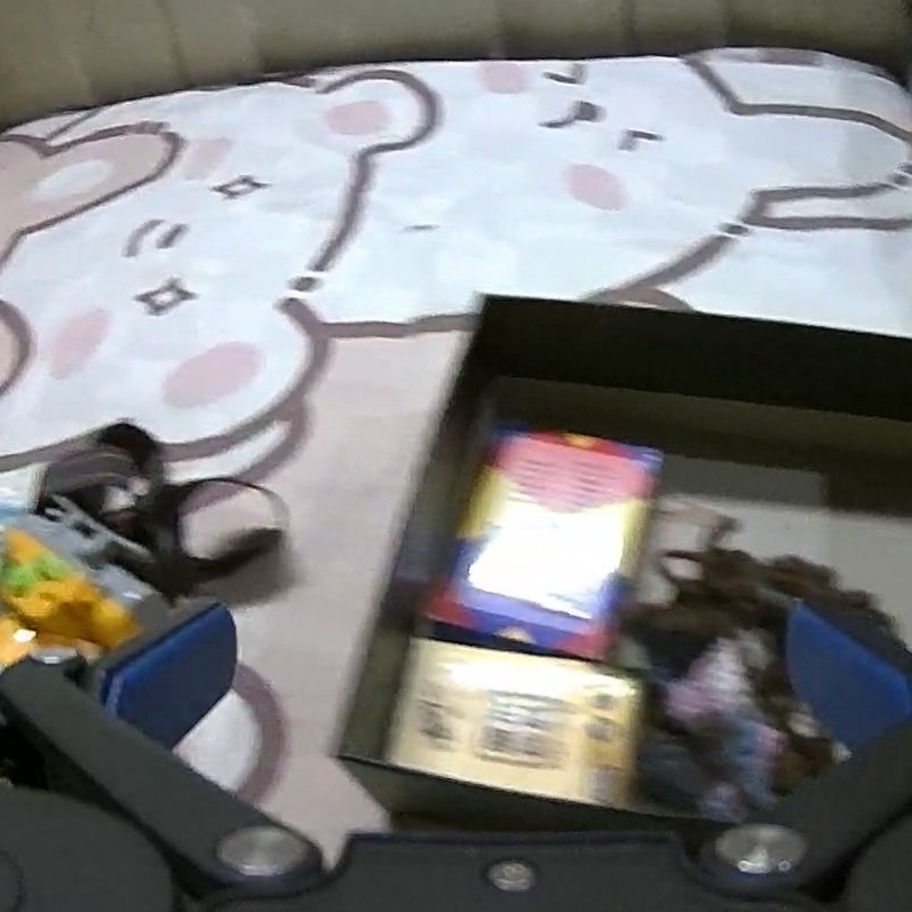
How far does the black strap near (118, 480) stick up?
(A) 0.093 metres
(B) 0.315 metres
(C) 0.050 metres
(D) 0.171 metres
C
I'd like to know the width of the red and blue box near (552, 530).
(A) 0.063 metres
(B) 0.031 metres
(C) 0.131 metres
A
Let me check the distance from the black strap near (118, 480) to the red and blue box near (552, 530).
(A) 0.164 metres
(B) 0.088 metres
A
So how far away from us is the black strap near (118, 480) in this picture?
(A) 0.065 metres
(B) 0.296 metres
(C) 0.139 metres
B
